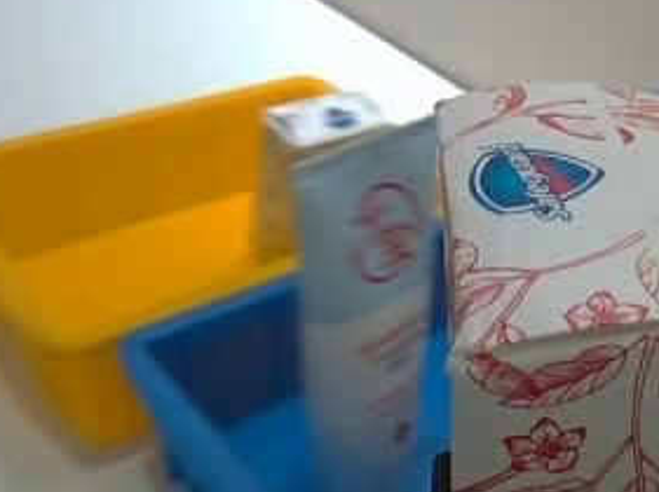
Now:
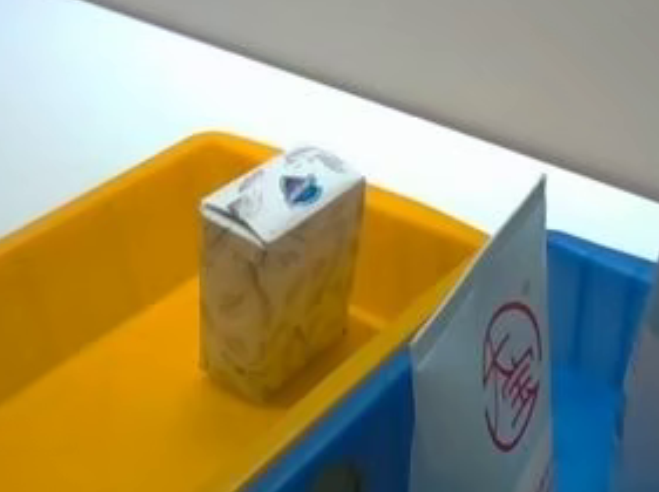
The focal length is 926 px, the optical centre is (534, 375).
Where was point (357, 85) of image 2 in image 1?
[456, 77]
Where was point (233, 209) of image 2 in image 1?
[286, 119]
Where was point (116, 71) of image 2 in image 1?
[276, 28]
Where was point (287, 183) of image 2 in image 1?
[331, 112]
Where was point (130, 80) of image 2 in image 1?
[284, 37]
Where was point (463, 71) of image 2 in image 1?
[534, 80]
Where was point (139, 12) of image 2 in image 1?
out of view
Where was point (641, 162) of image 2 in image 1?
out of view
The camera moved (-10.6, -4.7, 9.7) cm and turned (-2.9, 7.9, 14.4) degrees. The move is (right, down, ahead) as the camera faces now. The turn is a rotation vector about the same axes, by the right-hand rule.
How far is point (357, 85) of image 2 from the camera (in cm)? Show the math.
In image 1: (456, 77)
Lens distortion: small
Corrected for the turn = (456, 77) rotated by (2.9, -7.9, -14.4) degrees = (242, 63)
Parallax in x = 242 - 357 = -115 px
Pixels from centre = 242 - 534 = -292 px
Depth = (focal length * move right - pixels from centre * move ahead) / parallax = (926 * (-10.6) - (-292) * 9.7) / (-115) = (-9815.6 - (-2832.4)) / (-115) = -6983.2 / (-115) = 60.7 cm
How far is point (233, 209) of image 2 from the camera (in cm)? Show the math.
In image 1: (286, 119)
Lens distortion: small
Corrected for the turn = (286, 119) rotated by (2.9, -7.9, -14.4) degrees = (72, 145)
Parallax in x = 72 - 233 = -161 px
Pixels from centre = 72 - 534 = -462 px
Depth = (focal length * move right - pixels from centre * move ahead) / parallax = (926 * (-10.6) - (-462) * 9.7) / (-161) = (-9815.6 - (-4481.4)) / (-161) = -5334.2 / (-161) = 33.1 cm
